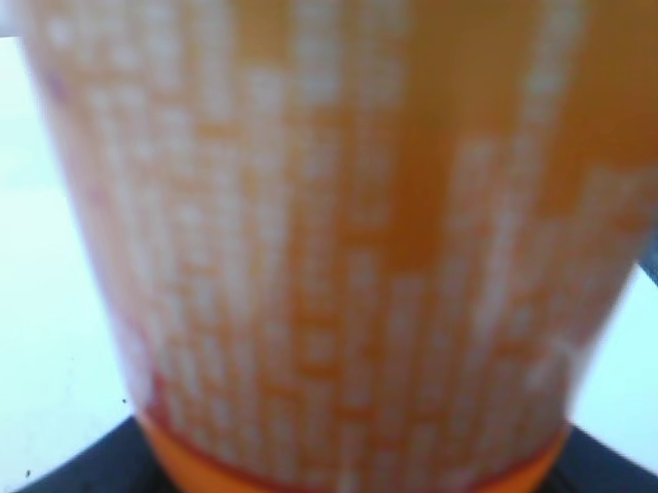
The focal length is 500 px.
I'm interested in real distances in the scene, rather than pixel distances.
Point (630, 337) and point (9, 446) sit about 8.6 inches from each other.
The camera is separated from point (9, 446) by 6.6 inches.
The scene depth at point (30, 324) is 8.2 inches.
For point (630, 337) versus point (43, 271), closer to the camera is point (630, 337).
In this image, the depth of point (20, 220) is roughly 10.2 inches.
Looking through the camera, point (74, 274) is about 8.9 inches away.
